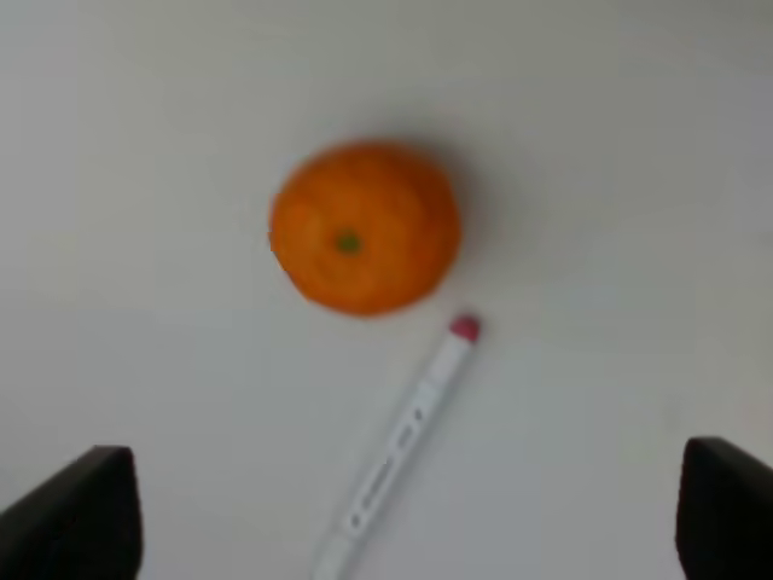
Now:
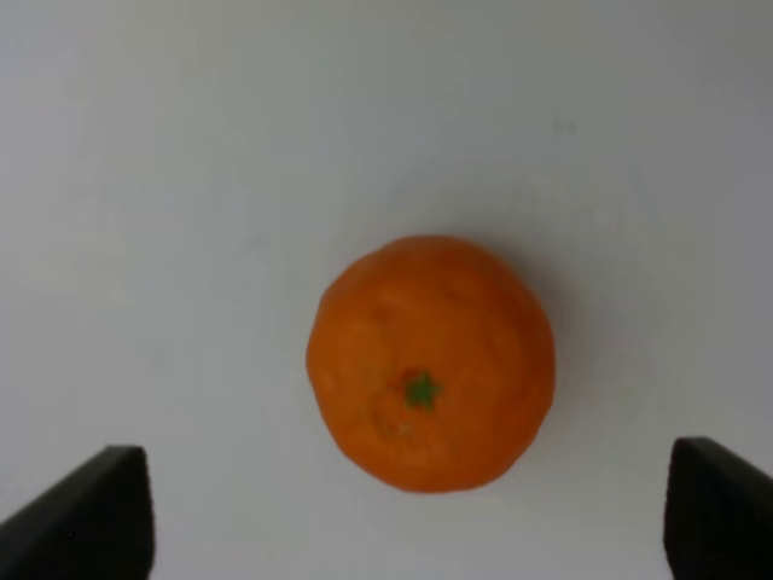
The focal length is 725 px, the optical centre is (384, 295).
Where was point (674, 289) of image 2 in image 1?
[561, 162]
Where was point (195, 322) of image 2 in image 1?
[207, 268]
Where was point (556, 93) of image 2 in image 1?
[436, 28]
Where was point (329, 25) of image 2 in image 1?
[253, 17]
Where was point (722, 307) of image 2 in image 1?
[601, 168]
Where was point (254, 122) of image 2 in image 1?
[215, 105]
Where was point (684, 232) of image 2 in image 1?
[558, 116]
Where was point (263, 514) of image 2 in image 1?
[290, 402]
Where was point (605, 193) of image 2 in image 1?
[491, 99]
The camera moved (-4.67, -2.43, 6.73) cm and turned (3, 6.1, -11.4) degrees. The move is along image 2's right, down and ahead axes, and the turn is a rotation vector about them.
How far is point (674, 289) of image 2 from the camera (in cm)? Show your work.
Same point in image 1: (561, 162)
Lens distortion: small
Corrected for the turn = (561, 162) rotated by (-3, -6.1, 11.4) degrees = (499, 232)
Shift in x = 499 - 674 = -175 px
Pixels from centre = 499 - 384 = 115 px
Depth = (focal length × move right - pixels from centre × move ahead) / shift = (725 × (-4.67) - 115 × 6.73) / (-175) = (-3385.75 - 773.95) / (-175) = -4159.7 / (-175) = 23.8 cm
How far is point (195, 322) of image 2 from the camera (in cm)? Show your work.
Same point in image 1: (207, 268)
Lens distortion: small
Corrected for the turn = (207, 268) rotated by (-3, -6.1, 11.4) degrees = (129, 262)
Shift in x = 129 - 195 = -66 px
Pixels from centre = 129 - 384 = -255 px
Depth = (focal length × move right - pixels from centre × move ahead) / shift = (725 × (-4.67) - (-255) × 6.73) / (-66) = (-3385.75 - (-1716.15)) / (-66) = -1669.6 / (-66) = 25.3 cm
